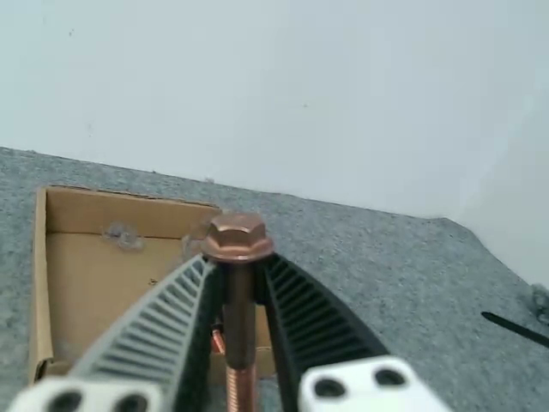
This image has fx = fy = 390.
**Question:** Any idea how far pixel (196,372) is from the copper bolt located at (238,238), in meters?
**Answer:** The distance is about 0.05 meters.

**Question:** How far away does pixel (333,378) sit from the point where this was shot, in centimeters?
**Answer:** That's 8 centimeters.

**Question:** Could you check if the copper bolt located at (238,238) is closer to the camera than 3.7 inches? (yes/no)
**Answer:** No

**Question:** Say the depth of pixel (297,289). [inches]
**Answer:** Somewhere near 4 inches.

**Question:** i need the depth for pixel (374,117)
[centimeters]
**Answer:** That's 62 centimeters.

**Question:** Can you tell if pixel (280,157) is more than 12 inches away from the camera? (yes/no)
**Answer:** Yes

